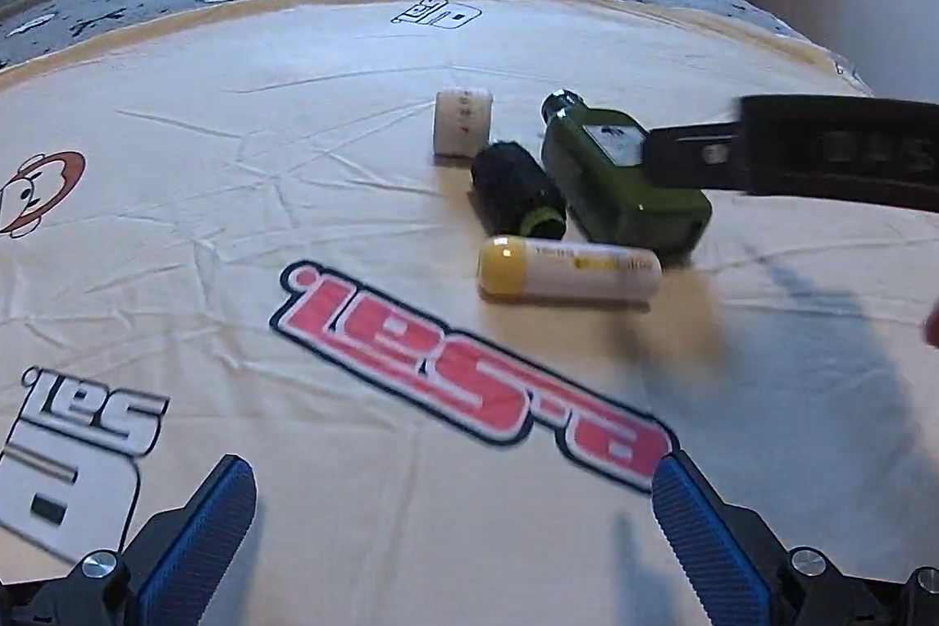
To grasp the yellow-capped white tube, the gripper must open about 2 centimeters.
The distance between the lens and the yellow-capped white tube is 17 centimeters.
